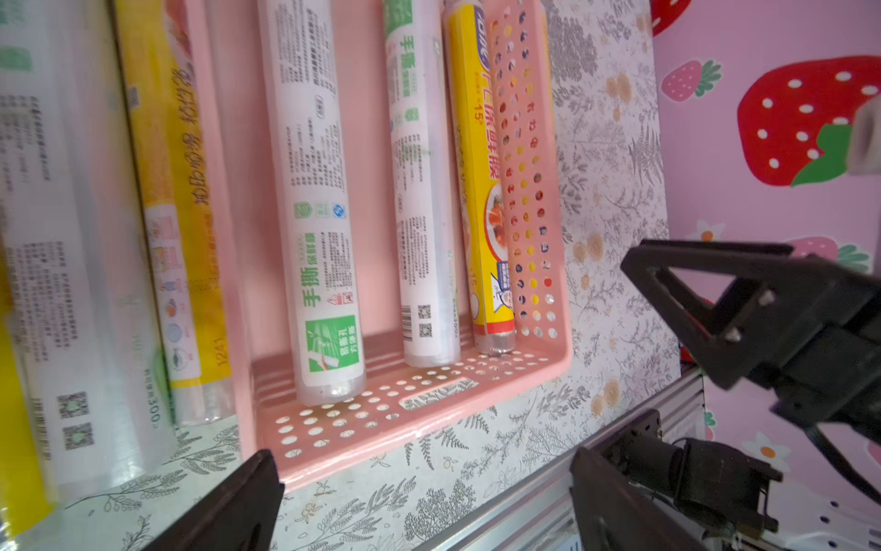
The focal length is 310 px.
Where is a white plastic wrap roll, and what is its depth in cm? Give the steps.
Location: (414, 39)
Endpoints: (395, 184), (450, 181)
Size in pixels = √((450 − 395)² + (184 − 181)²) = 55 px
Actual size ≈ 4.6 cm
Depth = focal length × actual size ÷ size in pixels = 310 × 4.6 ÷ 55 = 25.9 cm
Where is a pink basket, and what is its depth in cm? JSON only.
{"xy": [411, 400], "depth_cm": 21.7}
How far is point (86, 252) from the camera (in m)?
0.144
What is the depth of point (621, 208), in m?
0.468
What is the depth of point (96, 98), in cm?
15.3
